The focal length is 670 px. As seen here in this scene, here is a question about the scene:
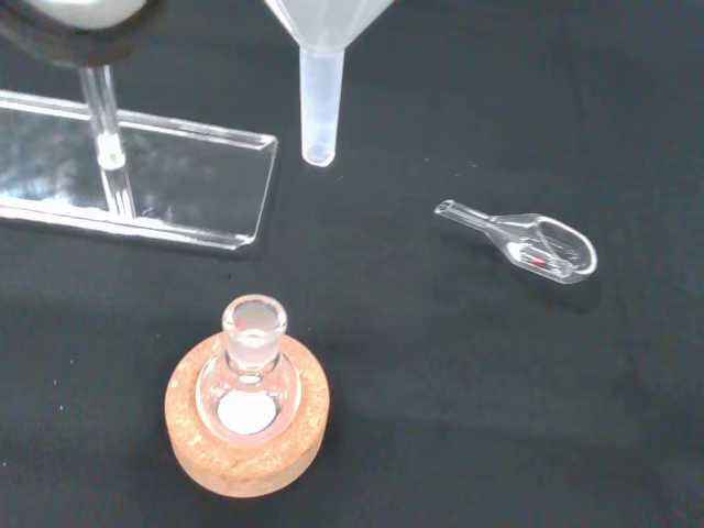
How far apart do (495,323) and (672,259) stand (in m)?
0.15

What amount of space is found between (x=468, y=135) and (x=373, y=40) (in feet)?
0.42

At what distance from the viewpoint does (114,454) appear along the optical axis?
32.8 cm

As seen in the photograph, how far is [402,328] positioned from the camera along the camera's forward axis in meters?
0.40

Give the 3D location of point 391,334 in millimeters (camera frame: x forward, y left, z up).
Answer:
(392, -21, -41)

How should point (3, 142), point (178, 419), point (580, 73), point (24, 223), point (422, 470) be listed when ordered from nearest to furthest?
point (178, 419) → point (422, 470) → point (24, 223) → point (3, 142) → point (580, 73)

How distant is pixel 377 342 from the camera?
0.39 metres

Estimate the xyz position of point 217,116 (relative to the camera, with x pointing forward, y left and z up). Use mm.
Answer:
(483, 99, 107)

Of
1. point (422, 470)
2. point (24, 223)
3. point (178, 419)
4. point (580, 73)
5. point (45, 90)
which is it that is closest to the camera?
point (178, 419)

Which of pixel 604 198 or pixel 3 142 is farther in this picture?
pixel 604 198

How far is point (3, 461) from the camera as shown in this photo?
0.32m

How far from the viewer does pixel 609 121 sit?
54.8 cm

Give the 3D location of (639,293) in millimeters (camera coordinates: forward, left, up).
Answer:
(441, -185, -18)

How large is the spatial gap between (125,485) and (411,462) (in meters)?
0.14

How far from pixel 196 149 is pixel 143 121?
0.04 metres

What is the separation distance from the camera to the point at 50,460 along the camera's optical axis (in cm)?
32.2

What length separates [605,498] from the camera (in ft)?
1.16

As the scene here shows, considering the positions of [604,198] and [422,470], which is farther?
[604,198]

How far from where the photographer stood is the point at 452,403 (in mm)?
372

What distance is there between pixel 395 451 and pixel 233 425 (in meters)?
0.09

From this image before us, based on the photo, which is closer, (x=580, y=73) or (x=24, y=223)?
(x=24, y=223)

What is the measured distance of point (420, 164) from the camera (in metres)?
0.48

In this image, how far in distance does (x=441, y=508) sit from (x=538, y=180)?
0.26m
